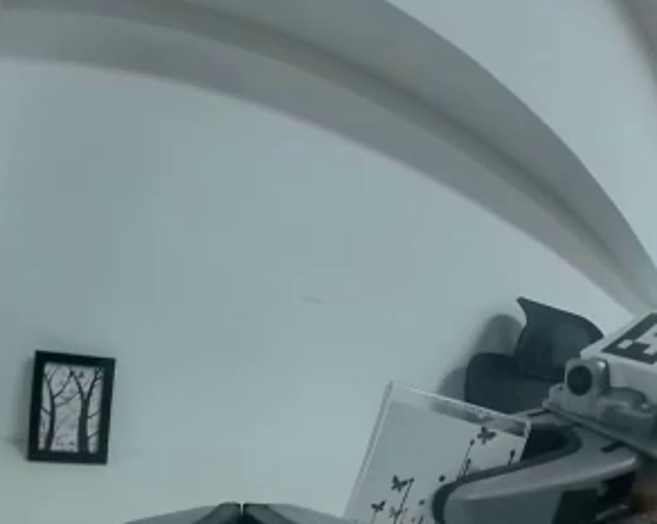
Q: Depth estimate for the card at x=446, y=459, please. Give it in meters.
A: about 0.141 meters
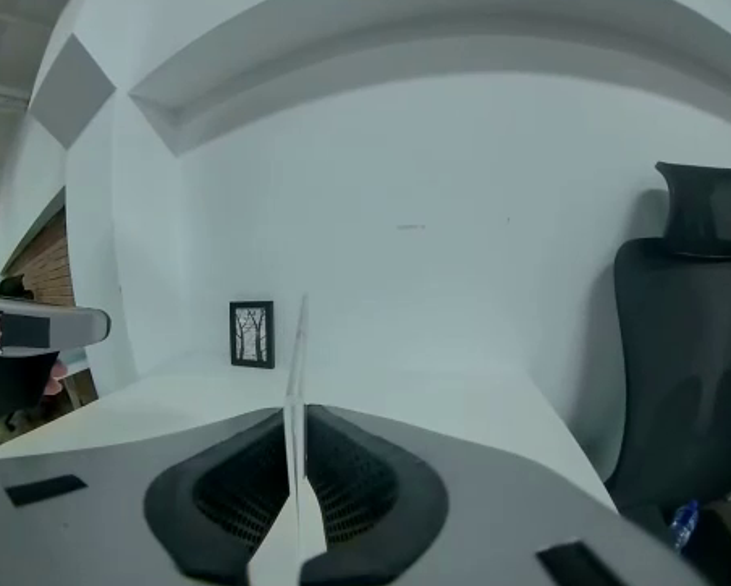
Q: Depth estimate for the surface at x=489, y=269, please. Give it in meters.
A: about 0.440 meters
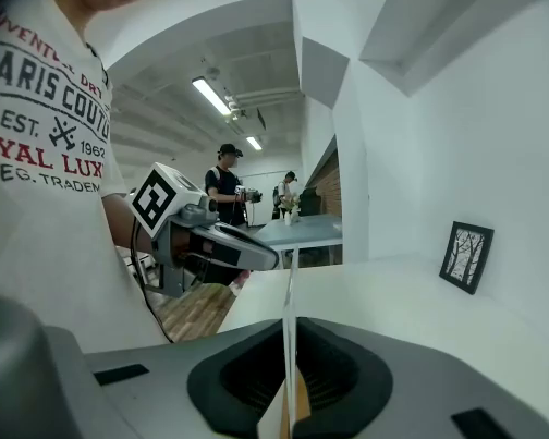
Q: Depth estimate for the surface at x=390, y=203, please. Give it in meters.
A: about 0.458 meters
